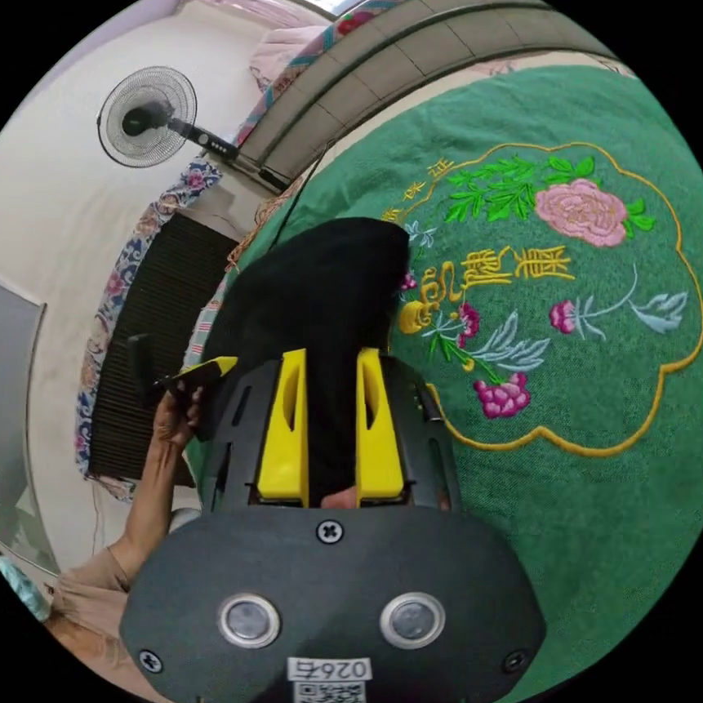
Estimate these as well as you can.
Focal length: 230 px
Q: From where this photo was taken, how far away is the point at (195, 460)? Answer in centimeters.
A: 49.2 cm
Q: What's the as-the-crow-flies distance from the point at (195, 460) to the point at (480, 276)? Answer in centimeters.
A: 70.7 cm
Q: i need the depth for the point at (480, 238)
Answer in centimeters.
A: 14.7 cm
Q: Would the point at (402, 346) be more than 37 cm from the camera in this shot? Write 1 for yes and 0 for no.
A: 0
